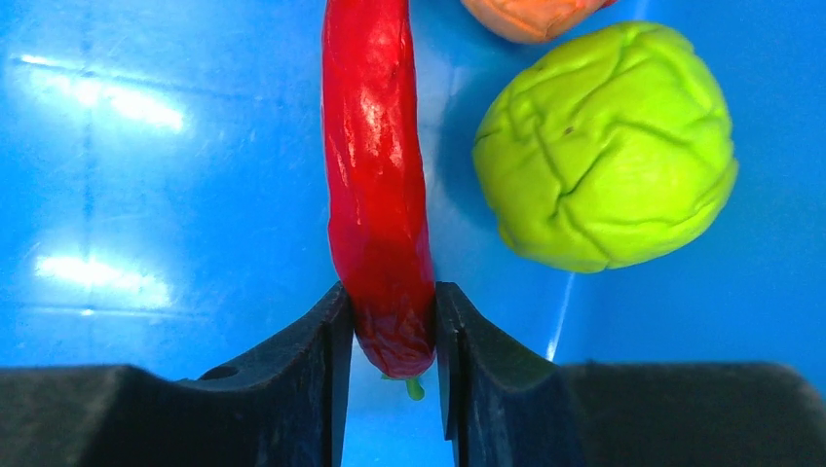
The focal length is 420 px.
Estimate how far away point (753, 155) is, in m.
0.115
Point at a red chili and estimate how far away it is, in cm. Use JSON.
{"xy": [377, 229], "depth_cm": 11.3}
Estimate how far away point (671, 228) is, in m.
0.102
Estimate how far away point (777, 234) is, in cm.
10.9
